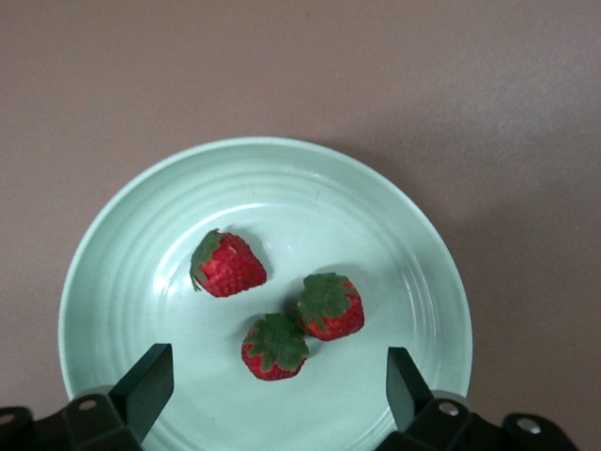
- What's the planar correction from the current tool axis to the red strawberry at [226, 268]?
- left: 25 mm / up: 44 mm
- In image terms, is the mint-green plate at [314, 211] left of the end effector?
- no
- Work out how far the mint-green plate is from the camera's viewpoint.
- approximately 185 mm
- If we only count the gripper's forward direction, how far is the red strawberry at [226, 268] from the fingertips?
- approximately 6 mm
